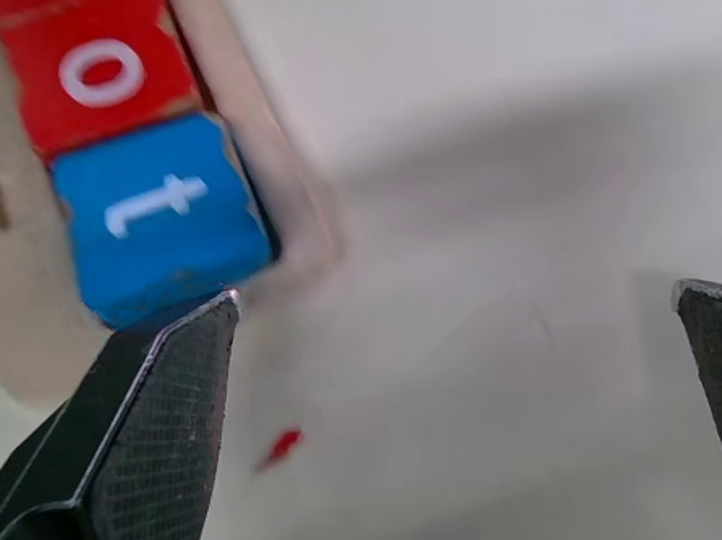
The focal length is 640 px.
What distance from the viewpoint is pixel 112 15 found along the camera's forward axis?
126mm

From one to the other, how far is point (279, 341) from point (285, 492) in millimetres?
26

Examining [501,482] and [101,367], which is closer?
[101,367]

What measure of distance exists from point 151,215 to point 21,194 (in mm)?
29

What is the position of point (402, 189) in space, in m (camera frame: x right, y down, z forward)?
(0.008, -0.016, 0.128)

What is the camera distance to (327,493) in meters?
0.108

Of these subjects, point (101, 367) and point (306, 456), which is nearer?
point (101, 367)

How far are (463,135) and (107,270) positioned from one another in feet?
0.241

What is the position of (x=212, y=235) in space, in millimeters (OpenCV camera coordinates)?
(-25, -6, 110)

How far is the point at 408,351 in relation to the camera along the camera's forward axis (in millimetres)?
117

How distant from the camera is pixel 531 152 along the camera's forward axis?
131mm

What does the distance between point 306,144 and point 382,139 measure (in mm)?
16

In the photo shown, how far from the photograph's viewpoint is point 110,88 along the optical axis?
0.393ft

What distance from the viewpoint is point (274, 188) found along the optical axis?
0.125m

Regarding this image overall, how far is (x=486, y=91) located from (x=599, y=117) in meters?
0.025

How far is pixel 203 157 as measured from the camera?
0.115 metres

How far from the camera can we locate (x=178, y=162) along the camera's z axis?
0.114 meters

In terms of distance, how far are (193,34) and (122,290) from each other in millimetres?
61

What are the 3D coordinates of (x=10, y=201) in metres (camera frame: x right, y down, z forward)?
(-0.065, -0.013, 0.121)

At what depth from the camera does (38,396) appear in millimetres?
111
